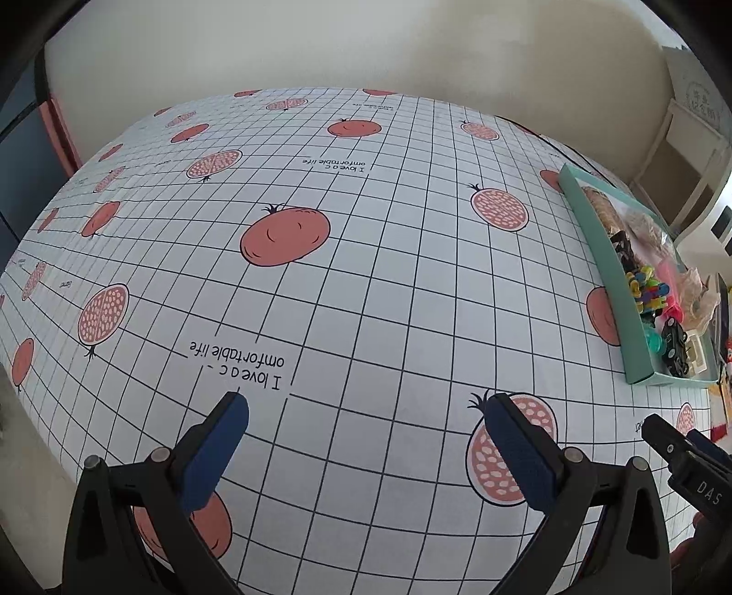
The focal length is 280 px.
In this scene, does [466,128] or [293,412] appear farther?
[466,128]

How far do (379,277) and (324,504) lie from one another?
0.14 m

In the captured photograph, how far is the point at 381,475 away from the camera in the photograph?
0.13 meters

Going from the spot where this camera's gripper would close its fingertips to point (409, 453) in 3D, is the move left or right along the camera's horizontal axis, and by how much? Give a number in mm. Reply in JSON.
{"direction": "right", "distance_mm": 24}

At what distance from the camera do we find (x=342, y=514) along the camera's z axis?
116 millimetres

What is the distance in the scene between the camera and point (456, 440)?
137 mm

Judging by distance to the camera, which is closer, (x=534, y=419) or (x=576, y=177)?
(x=534, y=419)

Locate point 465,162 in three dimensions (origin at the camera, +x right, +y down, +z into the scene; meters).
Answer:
(0.119, -0.179, 0.282)

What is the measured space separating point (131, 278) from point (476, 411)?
0.930ft

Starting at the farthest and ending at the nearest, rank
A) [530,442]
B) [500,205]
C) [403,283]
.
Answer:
[500,205] → [403,283] → [530,442]

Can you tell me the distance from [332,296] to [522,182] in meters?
0.28

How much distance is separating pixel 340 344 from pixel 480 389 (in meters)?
0.09

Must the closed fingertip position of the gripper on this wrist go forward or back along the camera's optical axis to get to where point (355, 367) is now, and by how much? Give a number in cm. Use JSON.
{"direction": "forward", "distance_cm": 2.6}

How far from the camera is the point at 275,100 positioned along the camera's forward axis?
0.39m

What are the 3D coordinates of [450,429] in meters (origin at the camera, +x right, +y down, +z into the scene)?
(0.047, 0.063, 0.140)

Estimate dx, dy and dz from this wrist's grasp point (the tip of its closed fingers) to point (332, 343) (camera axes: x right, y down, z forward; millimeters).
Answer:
(-19, -18, 33)

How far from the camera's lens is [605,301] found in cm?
19.2

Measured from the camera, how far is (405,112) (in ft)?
1.17

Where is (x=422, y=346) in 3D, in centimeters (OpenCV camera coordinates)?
(3.4, 1.9, 16.5)

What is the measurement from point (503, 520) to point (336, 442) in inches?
4.22

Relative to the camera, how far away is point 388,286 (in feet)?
0.61

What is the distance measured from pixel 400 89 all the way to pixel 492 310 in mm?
558

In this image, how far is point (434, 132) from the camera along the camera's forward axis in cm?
32.1

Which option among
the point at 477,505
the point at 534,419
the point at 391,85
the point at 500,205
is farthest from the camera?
the point at 391,85

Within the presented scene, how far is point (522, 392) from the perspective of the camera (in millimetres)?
151

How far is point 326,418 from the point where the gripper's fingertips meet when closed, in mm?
31

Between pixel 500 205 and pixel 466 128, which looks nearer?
pixel 500 205
